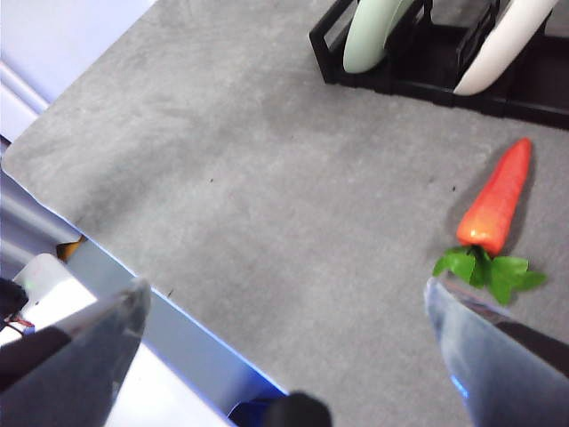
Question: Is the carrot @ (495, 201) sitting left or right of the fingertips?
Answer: right

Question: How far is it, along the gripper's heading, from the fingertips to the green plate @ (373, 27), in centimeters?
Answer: ~33.0 centimeters

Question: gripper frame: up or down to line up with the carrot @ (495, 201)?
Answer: down

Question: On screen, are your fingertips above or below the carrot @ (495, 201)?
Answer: below

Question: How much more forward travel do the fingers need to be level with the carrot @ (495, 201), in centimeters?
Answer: ~21.7 centimeters

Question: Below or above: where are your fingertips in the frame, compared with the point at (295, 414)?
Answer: above

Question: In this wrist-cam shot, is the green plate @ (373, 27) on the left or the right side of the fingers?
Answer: right

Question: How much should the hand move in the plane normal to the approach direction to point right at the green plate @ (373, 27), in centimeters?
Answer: right by 8.4 centimeters, then up by 10.0 centimeters

